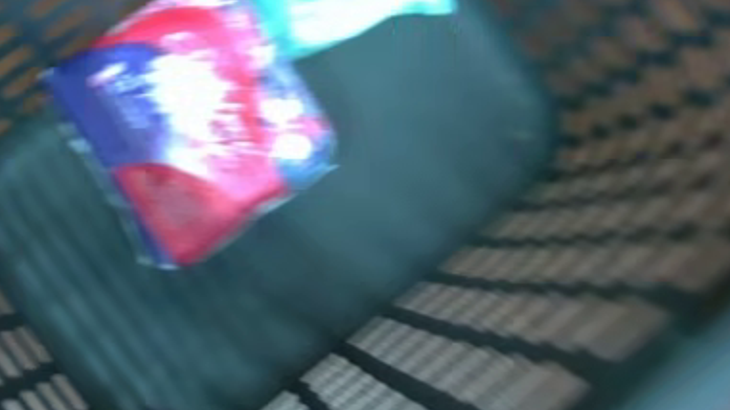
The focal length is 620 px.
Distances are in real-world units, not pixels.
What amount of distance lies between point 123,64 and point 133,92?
1.8 cm

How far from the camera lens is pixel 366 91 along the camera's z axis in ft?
1.385

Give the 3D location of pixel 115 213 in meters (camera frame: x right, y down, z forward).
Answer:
(-0.156, 0.005, 0.373)

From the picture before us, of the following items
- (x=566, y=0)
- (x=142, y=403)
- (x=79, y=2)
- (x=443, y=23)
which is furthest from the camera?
(x=443, y=23)

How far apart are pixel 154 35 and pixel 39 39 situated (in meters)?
0.062

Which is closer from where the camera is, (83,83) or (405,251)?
(83,83)

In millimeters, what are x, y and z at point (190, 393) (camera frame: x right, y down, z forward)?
(-107, 116, 365)

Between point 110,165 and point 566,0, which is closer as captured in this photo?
point 110,165

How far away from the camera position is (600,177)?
0.352 meters

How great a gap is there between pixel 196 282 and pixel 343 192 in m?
0.111

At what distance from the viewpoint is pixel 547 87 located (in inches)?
16.86

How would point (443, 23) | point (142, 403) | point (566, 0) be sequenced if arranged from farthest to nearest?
point (443, 23), point (566, 0), point (142, 403)

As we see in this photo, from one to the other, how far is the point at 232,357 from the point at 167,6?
0.212 metres

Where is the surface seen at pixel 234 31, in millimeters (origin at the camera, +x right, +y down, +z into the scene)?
(-77, -101, 365)

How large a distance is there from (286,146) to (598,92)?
183 mm

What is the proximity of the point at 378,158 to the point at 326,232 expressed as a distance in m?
0.060

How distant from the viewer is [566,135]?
0.420 meters

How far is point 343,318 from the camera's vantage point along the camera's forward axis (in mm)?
391

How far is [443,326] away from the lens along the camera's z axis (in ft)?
1.029

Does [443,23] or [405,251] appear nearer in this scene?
[405,251]

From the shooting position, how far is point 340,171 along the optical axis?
410 mm

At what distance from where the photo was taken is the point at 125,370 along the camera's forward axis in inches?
14.06

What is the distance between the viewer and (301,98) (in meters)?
0.385
